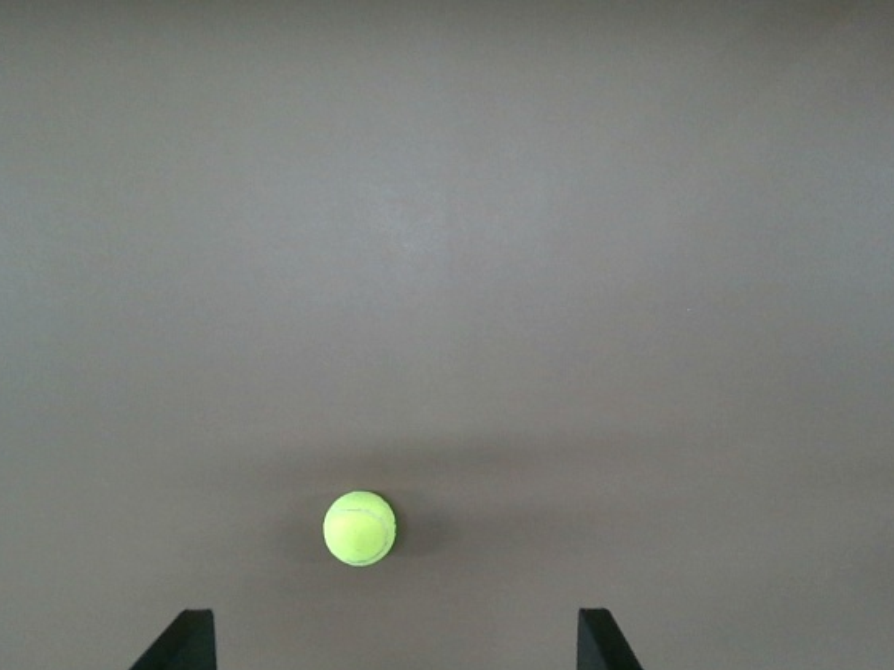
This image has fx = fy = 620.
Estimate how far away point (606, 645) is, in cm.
13.1
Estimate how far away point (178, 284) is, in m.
0.569
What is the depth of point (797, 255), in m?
0.576
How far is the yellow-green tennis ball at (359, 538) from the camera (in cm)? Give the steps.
True span ≈ 6.5 cm
Endpoints: (359, 492), (359, 565)
Apparent span = 565 - 492 = 73 px
Distance = focal length · true span / apparent span = 620 · 6.5 / 73 = 55.2 cm
